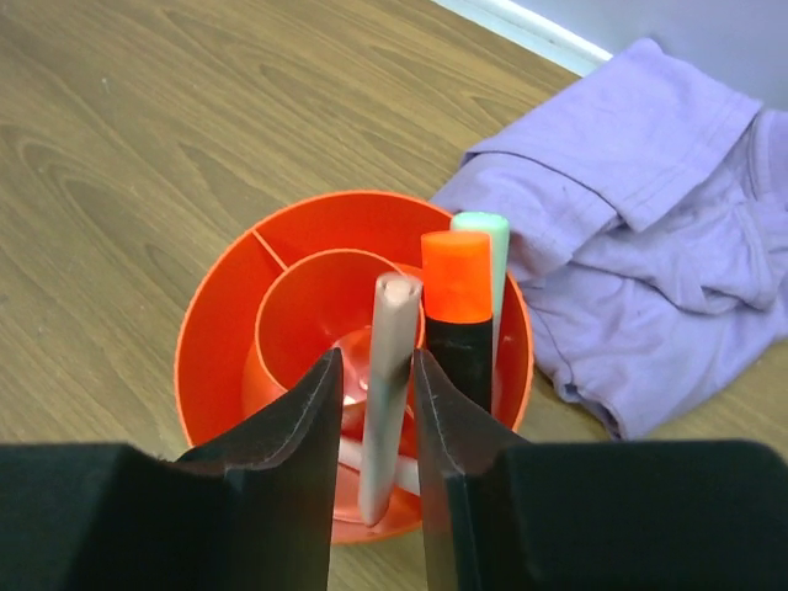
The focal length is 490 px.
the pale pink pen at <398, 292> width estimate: 0.5 inches
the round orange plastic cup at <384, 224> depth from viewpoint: 9.4 inches
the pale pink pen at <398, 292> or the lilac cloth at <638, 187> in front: the pale pink pen
